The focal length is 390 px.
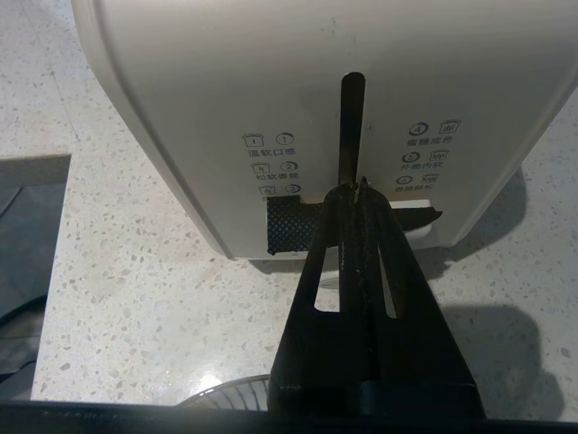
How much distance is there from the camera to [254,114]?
3.57 inches

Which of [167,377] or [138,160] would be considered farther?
[138,160]

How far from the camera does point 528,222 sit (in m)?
0.222

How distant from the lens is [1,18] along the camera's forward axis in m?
0.314

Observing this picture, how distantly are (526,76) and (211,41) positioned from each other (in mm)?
71

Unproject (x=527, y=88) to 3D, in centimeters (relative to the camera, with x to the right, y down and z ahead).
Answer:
(5.6, -3.0, 8.6)

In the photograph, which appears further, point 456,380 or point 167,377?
point 167,377

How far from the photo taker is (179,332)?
0.717 feet

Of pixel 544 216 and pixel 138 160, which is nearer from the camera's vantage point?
pixel 544 216

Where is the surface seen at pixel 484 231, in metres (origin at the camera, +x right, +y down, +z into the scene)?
(0.118, 0.009, 0.223)

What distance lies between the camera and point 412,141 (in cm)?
9.9

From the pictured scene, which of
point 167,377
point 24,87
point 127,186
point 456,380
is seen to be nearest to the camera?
point 456,380

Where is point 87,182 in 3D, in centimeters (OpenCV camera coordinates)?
(-13.0, -2.2, 25.7)

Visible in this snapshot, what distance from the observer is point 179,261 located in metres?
0.233

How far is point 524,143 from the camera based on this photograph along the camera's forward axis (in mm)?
102

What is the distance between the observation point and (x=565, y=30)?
76mm

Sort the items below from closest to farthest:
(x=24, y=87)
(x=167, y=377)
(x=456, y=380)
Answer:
(x=456, y=380) < (x=167, y=377) < (x=24, y=87)

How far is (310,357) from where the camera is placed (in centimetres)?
7.5

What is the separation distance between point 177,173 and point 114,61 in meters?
0.036

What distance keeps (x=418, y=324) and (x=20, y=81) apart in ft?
1.080

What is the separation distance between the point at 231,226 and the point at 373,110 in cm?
7.6

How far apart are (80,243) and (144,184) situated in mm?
52

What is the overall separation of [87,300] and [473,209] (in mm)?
212
